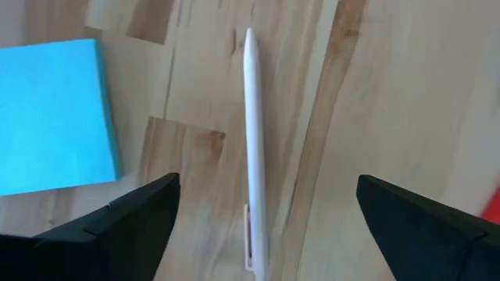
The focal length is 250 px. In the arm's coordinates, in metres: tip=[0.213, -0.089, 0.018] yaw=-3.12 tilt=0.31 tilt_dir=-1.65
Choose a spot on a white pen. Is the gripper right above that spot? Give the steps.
White pen: at (254, 148)
Where the gripper would land: (268, 175)
Gap right in the image ≈ -0.008 m
Gap up in the image ≈ 0.015 m
Image right, in the arm's axes = (cos(yaw), sin(yaw)) = (cos(-3.12), sin(-3.12)) = (-1.000, -0.022)
Image up, in the arm's axes = (-sin(yaw), cos(yaw)) = (0.022, -1.000)
Move = gap right · image right + gap up · image up = -0.008 · (-1.000, -0.022) + 0.015 · (0.022, -1.000) = (0.008, -0.015) m
New position = tip + move = (0.213, -0.089) + (0.008, -0.015) = (0.221, -0.104) m
Length of the move = √(0.008² + (-0.015)²) = 0.017 m
Lined up (within 0.02 m)? 0.017 < 0.02, so yes
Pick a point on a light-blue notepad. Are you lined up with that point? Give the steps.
Light-blue notepad: at (53, 117)
Where the gripper would land: (268, 175)
Gap right in the image ≈ -0.111 m
Gap up in the image ≈ 0.032 m
Image right, in the arm's axes = (cos(yaw), sin(yaw)) = (cos(-3.12), sin(-3.12)) = (-1.000, -0.022)
Image up, in the arm's axes = (-sin(yaw), cos(yaw)) = (0.022, -1.000)
Move = gap right · image right + gap up · image up = -0.111 · (-1.000, -0.022) + 0.032 · (0.022, -1.000) = (0.112, -0.030) m
New position = tip + move = (0.213, -0.089) + (0.112, -0.030) = (0.325, -0.119) m
Length of the move = √(0.112² + (-0.030)²) = 0.116 m
Lined up (within 0.02 m)? 0.116 ≥ 0.02, so no
